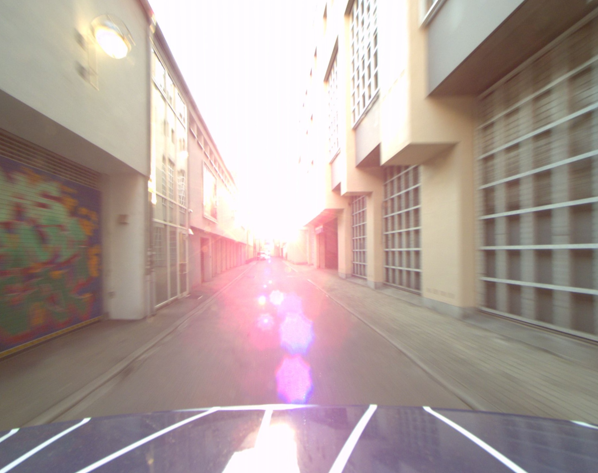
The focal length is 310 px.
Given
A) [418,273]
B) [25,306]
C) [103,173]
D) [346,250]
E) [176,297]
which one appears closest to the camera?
[25,306]

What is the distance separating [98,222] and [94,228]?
0.25m

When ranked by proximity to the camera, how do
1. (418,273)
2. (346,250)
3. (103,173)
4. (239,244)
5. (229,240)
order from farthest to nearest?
(239,244) > (229,240) > (346,250) > (418,273) > (103,173)

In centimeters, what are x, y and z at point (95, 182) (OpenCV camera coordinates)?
(-476, -123, 673)

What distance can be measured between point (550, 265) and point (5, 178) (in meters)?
8.31

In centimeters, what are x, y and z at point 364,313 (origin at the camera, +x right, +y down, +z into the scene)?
(162, 199, 789)

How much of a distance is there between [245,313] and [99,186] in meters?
4.78

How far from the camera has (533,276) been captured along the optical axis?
5.27 m

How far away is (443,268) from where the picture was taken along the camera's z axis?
7.07 metres

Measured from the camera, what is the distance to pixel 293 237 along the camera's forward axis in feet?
132

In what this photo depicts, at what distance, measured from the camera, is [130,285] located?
6.59 m

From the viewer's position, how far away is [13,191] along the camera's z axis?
14.1ft

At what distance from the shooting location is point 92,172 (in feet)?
19.8

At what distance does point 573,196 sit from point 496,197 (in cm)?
146

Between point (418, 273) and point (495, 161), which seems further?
point (418, 273)

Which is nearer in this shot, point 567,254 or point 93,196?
point 567,254

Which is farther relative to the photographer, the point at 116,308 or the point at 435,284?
the point at 435,284

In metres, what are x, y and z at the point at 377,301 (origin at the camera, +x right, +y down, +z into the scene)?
(2.36, 2.02, 9.60)

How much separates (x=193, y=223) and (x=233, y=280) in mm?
6804

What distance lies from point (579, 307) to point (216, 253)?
65.1 ft

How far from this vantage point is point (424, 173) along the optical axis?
794cm

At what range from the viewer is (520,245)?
5.65 m

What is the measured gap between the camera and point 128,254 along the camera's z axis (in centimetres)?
665
